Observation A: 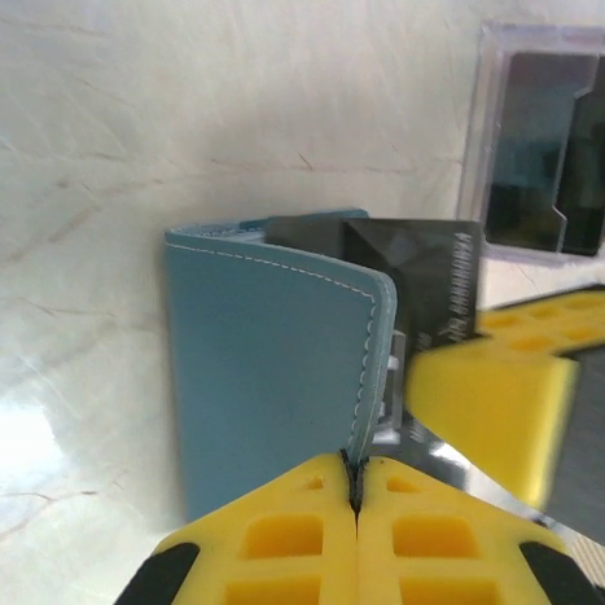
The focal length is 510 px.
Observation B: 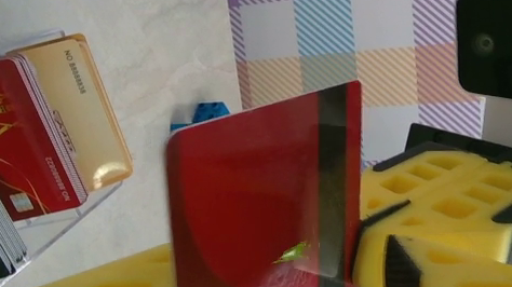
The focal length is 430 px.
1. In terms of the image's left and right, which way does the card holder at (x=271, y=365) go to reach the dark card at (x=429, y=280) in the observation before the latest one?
Right
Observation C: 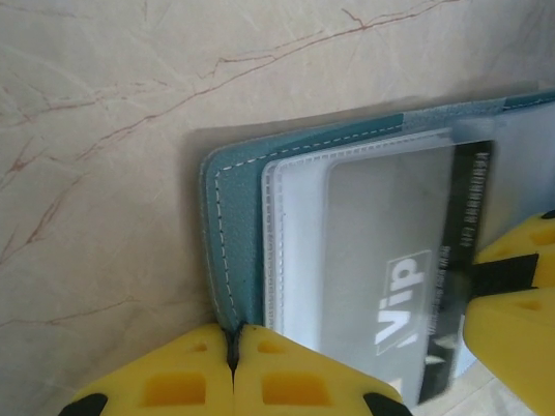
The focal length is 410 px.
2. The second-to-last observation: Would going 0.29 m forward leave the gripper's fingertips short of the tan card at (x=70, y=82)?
Nope
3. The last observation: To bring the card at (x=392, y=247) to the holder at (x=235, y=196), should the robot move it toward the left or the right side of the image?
Left
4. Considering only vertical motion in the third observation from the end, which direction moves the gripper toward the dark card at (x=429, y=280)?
Up
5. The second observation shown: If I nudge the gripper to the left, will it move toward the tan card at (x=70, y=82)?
Yep
